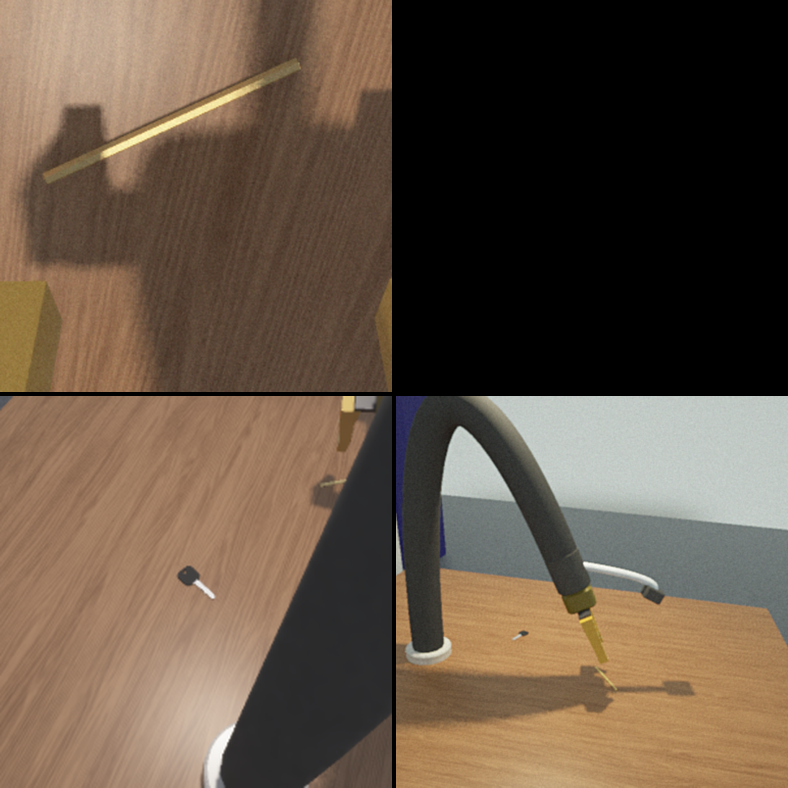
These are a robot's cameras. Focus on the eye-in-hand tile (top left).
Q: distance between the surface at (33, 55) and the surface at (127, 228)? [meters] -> They're about 0.062 m apart.
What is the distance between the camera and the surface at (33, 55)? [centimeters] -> About 17.9 cm.
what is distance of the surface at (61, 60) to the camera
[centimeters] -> Roughly 18.0 cm.
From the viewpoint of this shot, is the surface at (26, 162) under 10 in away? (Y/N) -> Y
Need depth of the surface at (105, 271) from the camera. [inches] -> That's 8.4 in.
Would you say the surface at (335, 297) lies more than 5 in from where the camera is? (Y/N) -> Y
